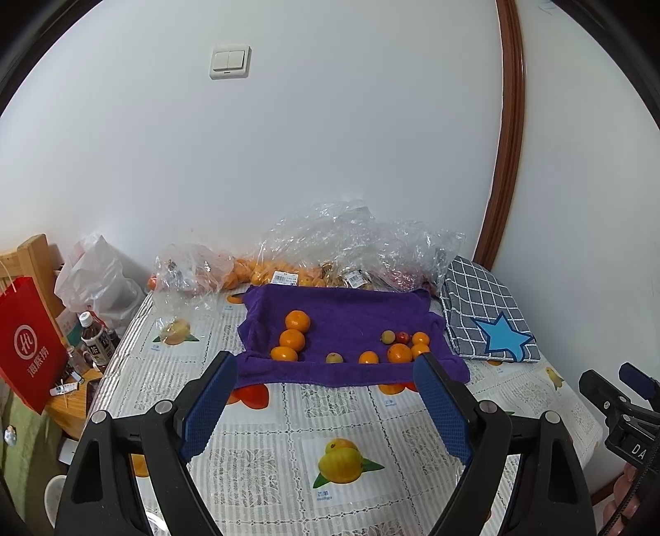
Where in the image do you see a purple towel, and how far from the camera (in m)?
(351, 309), 0.517 m

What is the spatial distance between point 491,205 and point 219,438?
906 millimetres

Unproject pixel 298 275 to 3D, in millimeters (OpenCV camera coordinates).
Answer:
(-62, -23, 556)

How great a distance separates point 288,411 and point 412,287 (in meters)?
0.398

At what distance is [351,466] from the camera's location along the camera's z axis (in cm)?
24.0

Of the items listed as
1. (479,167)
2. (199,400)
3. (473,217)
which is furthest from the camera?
(473,217)

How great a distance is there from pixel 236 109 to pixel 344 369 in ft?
1.877

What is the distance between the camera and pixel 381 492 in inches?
8.31

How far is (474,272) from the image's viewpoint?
0.598 meters

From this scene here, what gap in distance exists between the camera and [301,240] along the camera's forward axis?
1.936 feet

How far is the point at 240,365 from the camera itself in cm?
32.3

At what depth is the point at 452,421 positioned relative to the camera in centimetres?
6.9

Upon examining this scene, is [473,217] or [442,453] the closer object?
[442,453]

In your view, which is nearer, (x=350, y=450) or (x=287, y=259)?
(x=350, y=450)

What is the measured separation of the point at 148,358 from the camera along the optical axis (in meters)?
0.329

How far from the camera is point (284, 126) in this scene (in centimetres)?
48.9

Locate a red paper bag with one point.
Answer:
(29, 351)

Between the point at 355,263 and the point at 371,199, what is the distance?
18.1 cm

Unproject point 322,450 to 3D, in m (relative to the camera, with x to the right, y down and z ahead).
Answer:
(-0.004, 0.198, 0.261)
